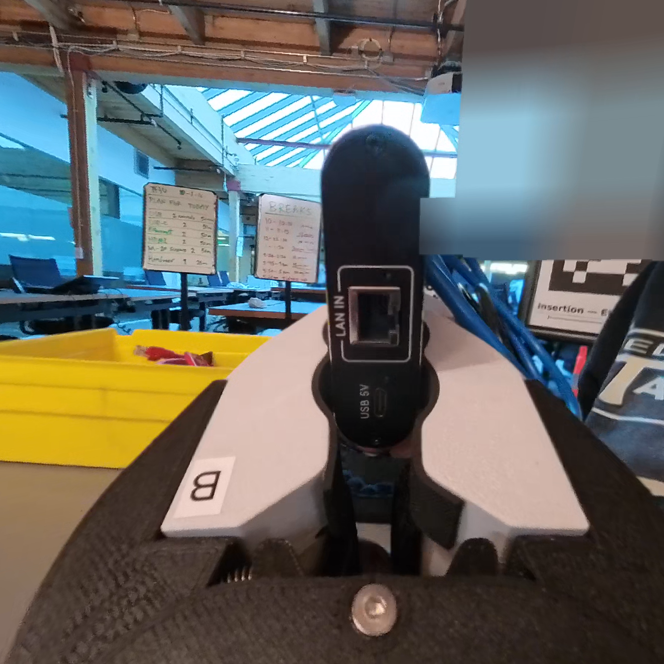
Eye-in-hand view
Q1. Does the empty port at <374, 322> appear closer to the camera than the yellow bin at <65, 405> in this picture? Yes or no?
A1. yes

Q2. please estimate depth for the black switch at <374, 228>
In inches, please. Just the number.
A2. 3.3

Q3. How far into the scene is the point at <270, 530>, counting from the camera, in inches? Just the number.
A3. 2.6

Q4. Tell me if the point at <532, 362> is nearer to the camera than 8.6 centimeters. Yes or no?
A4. no

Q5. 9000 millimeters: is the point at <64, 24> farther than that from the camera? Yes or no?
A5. no

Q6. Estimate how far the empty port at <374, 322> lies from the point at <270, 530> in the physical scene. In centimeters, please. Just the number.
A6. 4.8

